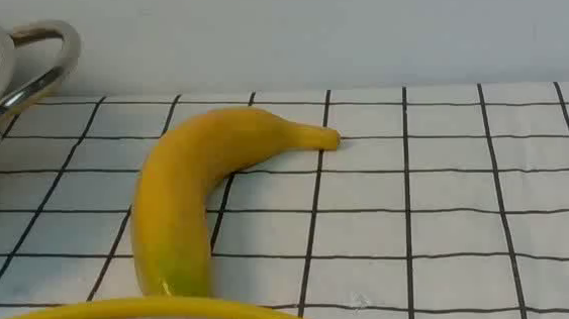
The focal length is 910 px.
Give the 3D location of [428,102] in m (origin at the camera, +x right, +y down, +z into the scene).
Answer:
(0.088, -0.035, 0.562)

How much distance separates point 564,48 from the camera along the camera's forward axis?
56.7cm

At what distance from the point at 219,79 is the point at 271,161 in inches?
4.29

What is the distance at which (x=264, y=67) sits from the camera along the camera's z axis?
590mm

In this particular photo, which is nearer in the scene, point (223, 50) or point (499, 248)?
point (499, 248)

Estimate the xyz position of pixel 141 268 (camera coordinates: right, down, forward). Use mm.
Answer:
(-60, 46, 390)

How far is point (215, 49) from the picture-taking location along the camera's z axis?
1.925 ft

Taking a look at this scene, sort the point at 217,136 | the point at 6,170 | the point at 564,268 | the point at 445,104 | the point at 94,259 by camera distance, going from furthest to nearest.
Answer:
the point at 445,104 > the point at 6,170 > the point at 217,136 > the point at 94,259 > the point at 564,268

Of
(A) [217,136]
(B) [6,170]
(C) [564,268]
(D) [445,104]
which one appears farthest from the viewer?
(D) [445,104]

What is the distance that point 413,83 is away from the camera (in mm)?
588

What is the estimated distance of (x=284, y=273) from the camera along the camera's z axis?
1.371 feet

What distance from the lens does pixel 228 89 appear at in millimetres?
599

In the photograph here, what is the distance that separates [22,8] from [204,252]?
0.259m

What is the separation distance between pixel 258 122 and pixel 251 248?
0.304 ft

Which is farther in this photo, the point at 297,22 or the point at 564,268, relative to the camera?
the point at 297,22

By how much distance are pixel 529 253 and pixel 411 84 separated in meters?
0.196

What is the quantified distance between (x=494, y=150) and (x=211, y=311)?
0.832 ft

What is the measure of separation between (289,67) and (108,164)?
13.8cm

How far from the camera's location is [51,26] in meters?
0.502

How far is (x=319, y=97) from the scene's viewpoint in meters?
0.578

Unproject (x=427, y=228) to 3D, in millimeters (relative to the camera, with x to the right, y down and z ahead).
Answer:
(69, 34, 442)

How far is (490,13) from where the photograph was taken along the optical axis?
55.8cm

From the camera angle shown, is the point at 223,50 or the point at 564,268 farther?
the point at 223,50
